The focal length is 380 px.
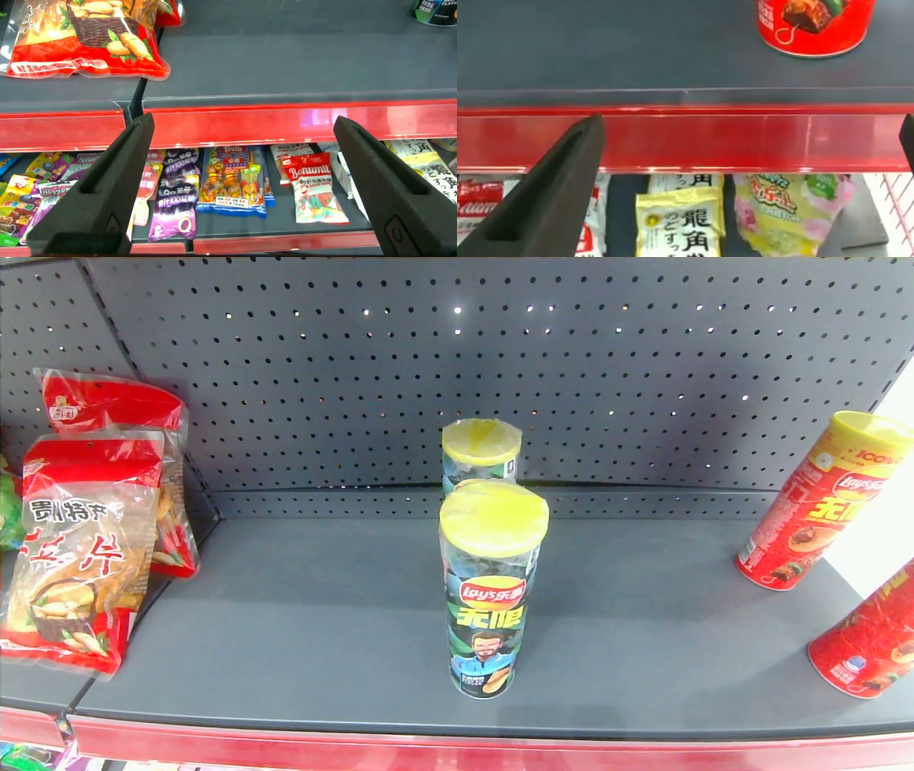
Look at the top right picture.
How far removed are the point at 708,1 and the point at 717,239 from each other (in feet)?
1.22

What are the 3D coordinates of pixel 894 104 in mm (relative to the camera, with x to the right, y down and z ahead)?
(108, -12, 186)

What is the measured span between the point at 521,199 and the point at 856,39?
0.19 meters

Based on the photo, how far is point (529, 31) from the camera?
26.5cm

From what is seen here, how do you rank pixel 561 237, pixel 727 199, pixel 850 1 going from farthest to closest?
1. pixel 727 199
2. pixel 850 1
3. pixel 561 237

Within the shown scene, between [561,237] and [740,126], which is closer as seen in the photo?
[561,237]

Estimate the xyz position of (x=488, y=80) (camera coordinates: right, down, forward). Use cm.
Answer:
(-11.1, -2.7, 22.9)

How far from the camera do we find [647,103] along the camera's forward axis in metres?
0.20

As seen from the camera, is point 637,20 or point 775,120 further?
point 637,20

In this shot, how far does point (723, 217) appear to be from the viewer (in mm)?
580

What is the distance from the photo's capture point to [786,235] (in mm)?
482

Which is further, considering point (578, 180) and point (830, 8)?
point (830, 8)

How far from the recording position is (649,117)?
19.9 centimetres

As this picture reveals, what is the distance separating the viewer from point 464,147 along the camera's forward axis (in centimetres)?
22.4

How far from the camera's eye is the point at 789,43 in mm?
205

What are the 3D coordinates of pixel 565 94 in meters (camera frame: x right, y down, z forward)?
(-0.063, -0.018, 0.210)

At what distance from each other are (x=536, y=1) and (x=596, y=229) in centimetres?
38.0

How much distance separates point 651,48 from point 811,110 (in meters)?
0.10

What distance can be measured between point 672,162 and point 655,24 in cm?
9.6

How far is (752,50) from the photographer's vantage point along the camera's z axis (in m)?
0.22

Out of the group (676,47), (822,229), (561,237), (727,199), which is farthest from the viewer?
(727,199)

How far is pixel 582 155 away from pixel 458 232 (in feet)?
1.89

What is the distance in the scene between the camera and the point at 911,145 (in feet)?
0.36
